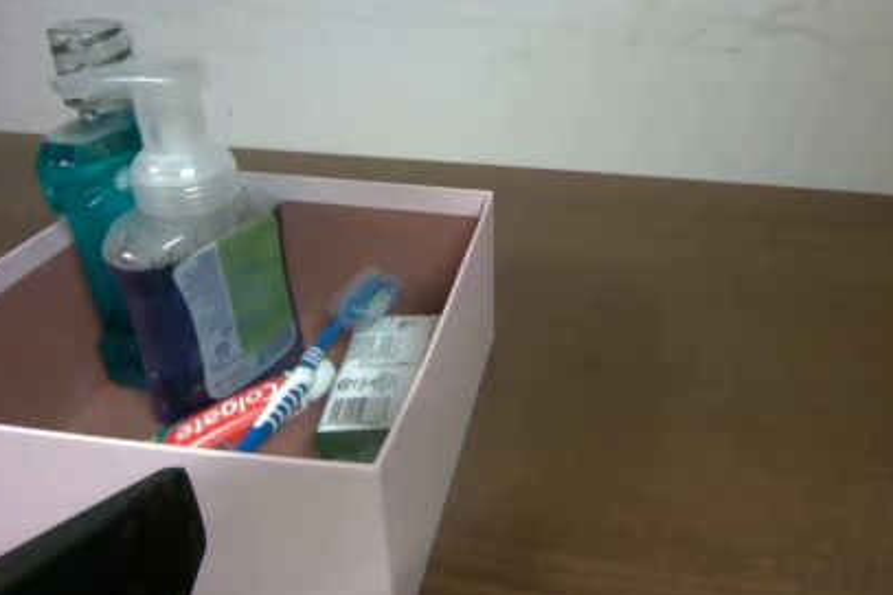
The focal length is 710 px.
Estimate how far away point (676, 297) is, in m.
0.457
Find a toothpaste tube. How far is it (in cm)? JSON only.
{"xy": [213, 427], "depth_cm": 31.9}
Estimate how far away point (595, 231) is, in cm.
53.2
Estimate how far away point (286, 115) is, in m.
0.637
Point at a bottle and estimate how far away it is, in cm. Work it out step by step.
Pixel: (194, 257)
Edges: (135, 62), (241, 387)
Size in pixels = sqrt((241 - 135)^2 + (387 - 62)^2) = 342 px
Actual size ≈ 15.4 cm
Distance = focal length * actual size / size in pixels = 710 * 15.4 / 342 = 32.0 cm
